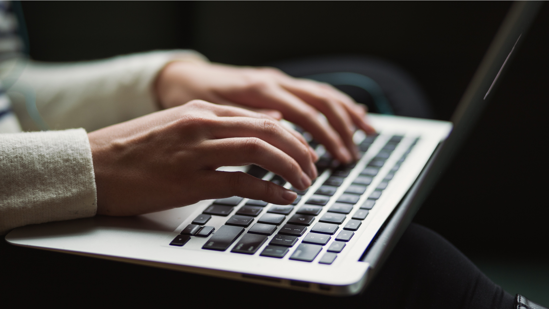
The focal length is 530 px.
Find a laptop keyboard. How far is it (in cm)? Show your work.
Pixel: (299, 216)
Edge pixels: (171, 245), (415, 141)
Size in the image = √((415 - 171)² + (245 - 141)²) = 265 px
Physical size ≈ 19.8 cm
Depth = focal length × physical size / size in the image = 530 × 19.8 / 265 = 39.6 cm
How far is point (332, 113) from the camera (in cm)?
55.1
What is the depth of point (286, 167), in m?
0.408
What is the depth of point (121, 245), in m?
0.373
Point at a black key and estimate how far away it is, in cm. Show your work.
Pixel: (223, 237)
Edge pixels: (203, 248), (241, 226)
Size in the image = √((241 - 203)² + (248 - 226)²) = 44 px
Physical size ≈ 3.1 cm
Depth = focal length × physical size / size in the image = 530 × 3.1 / 44 = 37.3 cm
